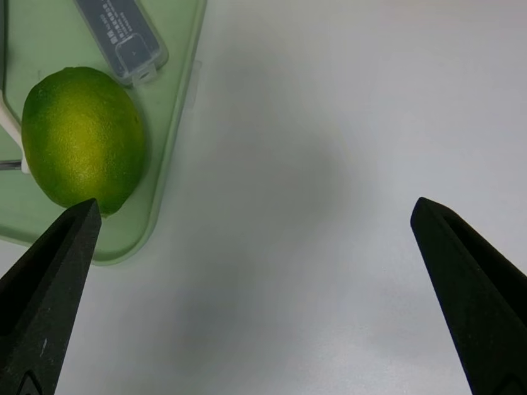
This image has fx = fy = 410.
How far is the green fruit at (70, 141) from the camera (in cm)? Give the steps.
Physical size: about 6.4 cm
Endpoints: (22, 141), (145, 141)
Apparent size = 145 - 22 = 123 px
Distance = focal length * physical size / apparent size = 410 * 6.4 / 123 = 21.3 cm
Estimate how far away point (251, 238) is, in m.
0.250
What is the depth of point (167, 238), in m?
0.260
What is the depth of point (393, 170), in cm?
23.5
